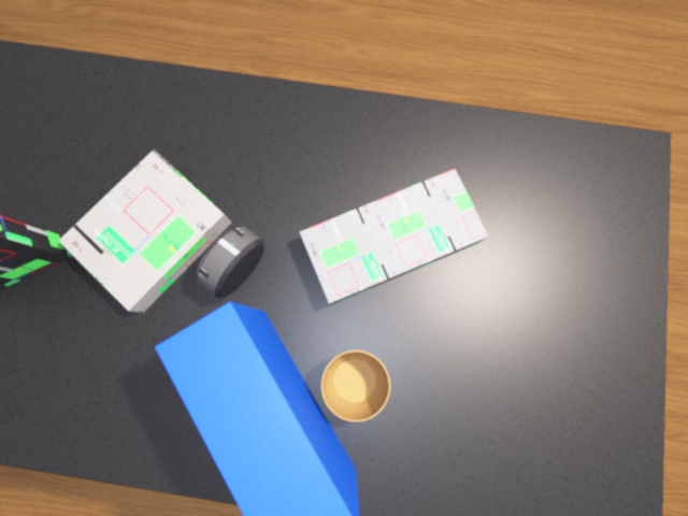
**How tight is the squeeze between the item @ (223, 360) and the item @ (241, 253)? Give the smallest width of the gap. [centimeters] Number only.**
4

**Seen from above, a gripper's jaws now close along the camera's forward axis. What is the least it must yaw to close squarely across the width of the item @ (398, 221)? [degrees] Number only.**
23

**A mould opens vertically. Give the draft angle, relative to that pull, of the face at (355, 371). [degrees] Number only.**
90

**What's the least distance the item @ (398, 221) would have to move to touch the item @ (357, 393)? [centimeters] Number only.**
6

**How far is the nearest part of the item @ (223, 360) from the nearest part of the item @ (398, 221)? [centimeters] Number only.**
7

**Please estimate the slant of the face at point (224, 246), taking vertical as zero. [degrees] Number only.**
77

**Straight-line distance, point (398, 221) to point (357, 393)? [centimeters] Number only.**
21

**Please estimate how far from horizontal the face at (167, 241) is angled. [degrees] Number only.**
0

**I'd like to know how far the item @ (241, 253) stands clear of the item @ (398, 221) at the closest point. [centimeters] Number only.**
4

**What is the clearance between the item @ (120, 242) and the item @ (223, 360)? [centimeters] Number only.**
9

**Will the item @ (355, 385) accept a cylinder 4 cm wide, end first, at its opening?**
yes

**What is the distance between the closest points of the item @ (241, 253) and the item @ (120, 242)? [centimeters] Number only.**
3

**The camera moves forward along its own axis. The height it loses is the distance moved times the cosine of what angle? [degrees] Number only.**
10

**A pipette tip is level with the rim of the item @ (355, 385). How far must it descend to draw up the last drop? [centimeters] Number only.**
5

